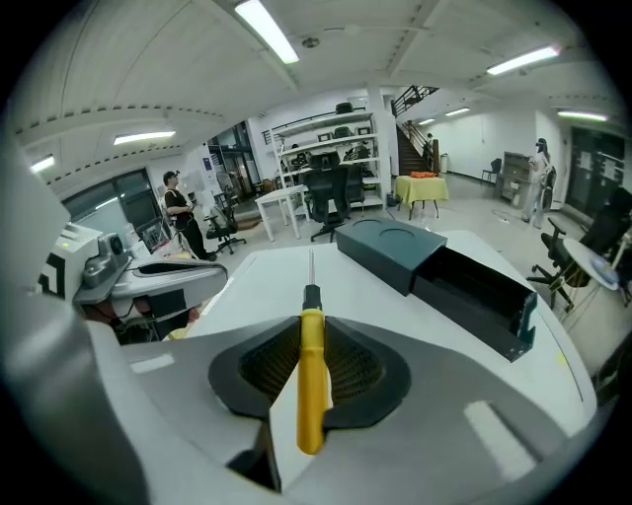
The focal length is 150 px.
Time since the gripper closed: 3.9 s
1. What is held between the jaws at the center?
a screwdriver
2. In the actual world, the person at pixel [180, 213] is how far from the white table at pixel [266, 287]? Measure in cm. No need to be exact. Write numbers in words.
two hundred fifty-one centimetres
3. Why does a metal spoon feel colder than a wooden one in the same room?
Metal conducts heat away from your hand faster than wood does.
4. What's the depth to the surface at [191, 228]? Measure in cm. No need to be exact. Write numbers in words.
two hundred one centimetres
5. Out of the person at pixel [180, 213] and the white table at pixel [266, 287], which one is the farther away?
the person
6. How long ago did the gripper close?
3.9 s
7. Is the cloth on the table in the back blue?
No, it's yellow-green.
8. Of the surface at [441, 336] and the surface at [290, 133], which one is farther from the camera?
the surface at [290, 133]
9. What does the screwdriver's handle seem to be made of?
It seems to be made of plastic.
